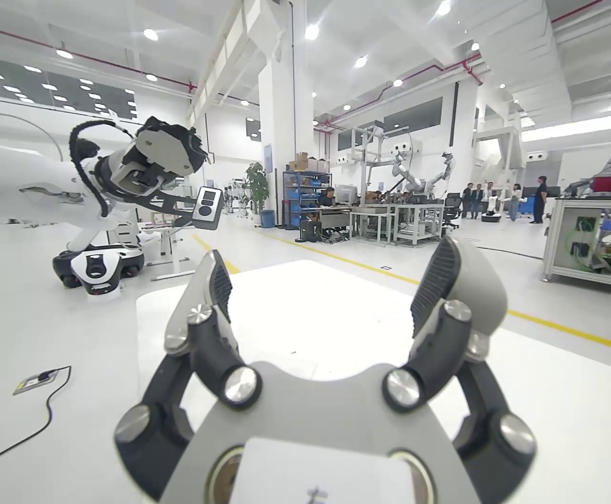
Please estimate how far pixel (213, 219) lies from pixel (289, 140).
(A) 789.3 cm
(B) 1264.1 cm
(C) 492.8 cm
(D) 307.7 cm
(C) 492.8 cm
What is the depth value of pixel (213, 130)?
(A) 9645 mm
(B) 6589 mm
(B) 6589 mm
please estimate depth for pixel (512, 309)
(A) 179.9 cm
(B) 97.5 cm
(A) 179.9 cm
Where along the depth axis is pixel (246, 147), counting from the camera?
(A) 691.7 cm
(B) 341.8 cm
(A) 691.7 cm
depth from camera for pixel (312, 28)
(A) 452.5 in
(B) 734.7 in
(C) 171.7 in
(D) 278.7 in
(C) 171.7 in
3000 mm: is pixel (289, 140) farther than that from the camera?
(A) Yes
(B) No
(A) Yes
